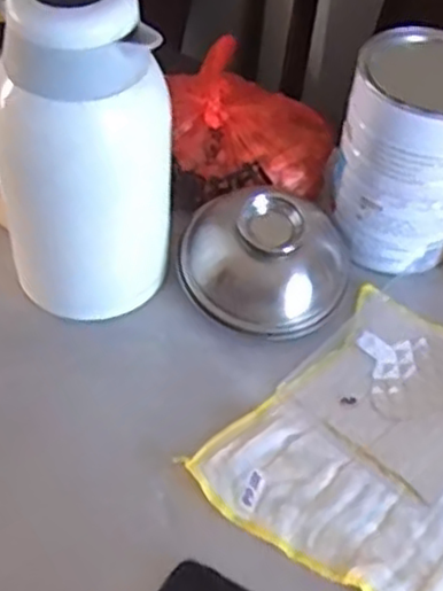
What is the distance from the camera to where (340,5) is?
1120 millimetres

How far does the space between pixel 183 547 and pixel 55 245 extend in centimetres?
25.0

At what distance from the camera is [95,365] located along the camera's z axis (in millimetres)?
660

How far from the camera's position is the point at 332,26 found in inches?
45.08

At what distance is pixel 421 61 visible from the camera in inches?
25.65

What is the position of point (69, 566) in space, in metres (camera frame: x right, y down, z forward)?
(-0.103, 0.183, 0.554)

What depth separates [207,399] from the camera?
637 mm

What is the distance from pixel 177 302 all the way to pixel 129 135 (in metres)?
0.179

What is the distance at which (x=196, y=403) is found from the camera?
2.085ft

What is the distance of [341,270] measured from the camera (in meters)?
0.690

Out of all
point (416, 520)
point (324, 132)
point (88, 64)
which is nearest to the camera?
point (88, 64)

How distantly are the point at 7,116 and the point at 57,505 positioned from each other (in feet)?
0.929

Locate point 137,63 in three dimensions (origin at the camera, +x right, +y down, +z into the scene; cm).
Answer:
(-5.8, -15.8, 53.5)

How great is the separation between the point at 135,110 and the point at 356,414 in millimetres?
291

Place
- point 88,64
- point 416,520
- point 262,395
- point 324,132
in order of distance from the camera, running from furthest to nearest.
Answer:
point 324,132, point 262,395, point 416,520, point 88,64

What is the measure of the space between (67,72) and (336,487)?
349 millimetres

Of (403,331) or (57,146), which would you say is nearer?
(57,146)

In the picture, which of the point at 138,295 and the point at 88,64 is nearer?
the point at 88,64

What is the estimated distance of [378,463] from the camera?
60.8 cm

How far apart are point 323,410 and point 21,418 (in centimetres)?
23.6

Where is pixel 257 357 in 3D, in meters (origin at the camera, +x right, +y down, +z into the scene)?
(0.030, 0.051, 0.662)

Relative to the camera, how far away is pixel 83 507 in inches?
22.97
